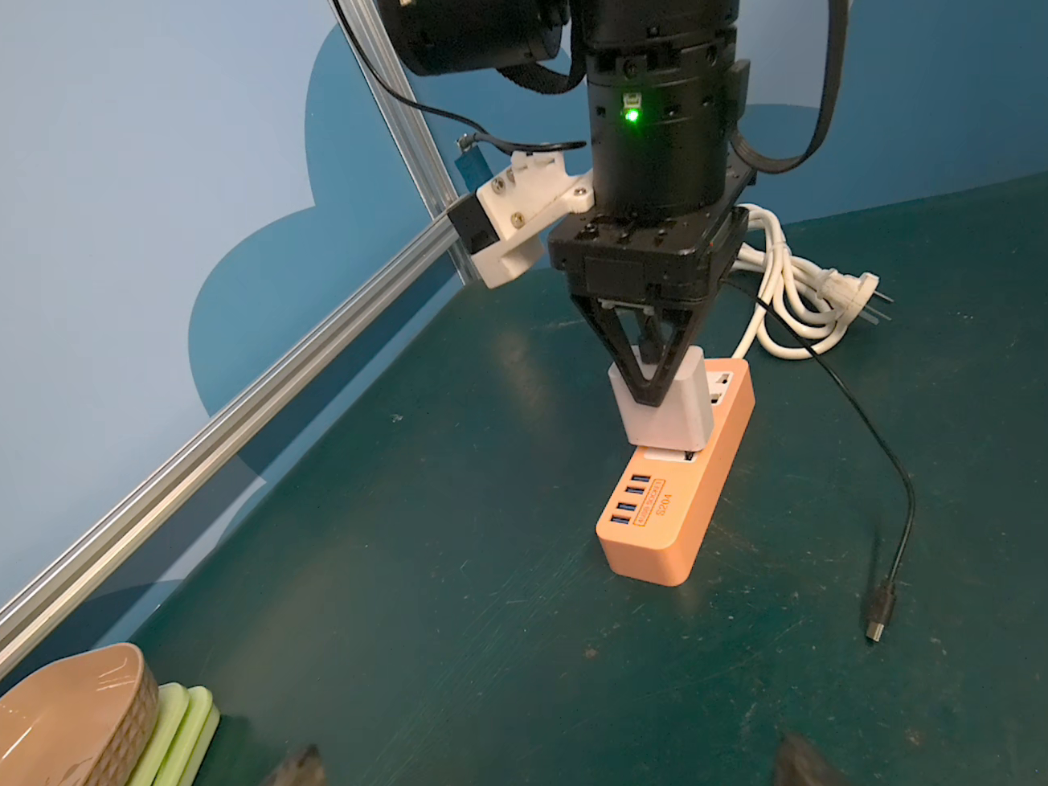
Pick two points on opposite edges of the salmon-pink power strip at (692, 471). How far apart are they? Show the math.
Physical size ≈ 5.4 cm
Opposite edges: (636, 449), (724, 484)
Size in pixels = √((724 − 636)² + (484 − 449)²) = 95 px
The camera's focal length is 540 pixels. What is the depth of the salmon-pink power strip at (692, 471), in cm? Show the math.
Distance = focal length × physical size / size in pixels = 540 × 5.4 / 95 = 30.7 cm
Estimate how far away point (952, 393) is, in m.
0.31
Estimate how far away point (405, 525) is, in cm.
41.2
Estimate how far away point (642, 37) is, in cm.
18.2
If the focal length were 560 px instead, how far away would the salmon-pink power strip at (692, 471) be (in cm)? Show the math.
Distance = focal length × physical size / size in pixels = 560 × 5.4 / 95 = 31.8 cm
